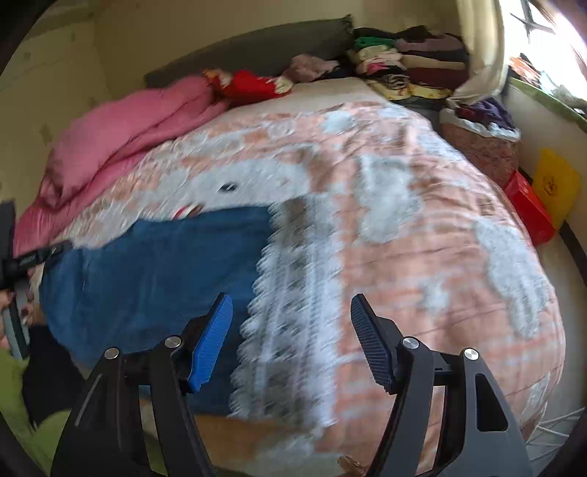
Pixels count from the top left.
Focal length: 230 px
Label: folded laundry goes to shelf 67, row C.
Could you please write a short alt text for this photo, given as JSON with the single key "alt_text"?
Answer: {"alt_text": "A dark garment with a patterned panel spread out on a bed, with a stack of folded clothes behind it and an open gripper in the foreground."}
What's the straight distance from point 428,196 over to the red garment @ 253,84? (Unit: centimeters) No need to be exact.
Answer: 103 centimetres
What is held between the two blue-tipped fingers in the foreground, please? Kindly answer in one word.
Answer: Nothing
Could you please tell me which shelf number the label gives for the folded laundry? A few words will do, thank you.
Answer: Shelf 67
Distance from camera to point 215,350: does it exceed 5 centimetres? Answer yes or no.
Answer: yes
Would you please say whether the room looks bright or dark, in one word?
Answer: Bright
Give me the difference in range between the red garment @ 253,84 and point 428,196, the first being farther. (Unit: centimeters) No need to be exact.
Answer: 67 centimetres
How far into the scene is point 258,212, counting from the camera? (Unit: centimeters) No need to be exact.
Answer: 23 centimetres
